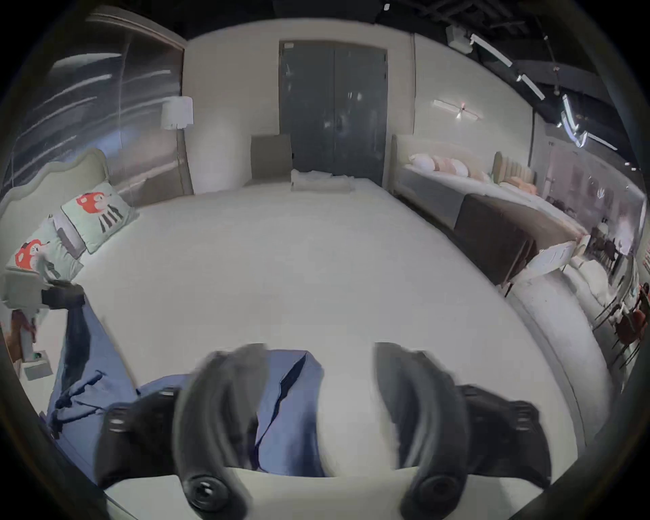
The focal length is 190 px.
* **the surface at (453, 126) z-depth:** 2.117m
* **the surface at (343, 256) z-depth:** 0.415m
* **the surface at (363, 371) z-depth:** 0.207m
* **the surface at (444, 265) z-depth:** 0.388m
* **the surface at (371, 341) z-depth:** 0.244m
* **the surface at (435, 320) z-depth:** 0.268m
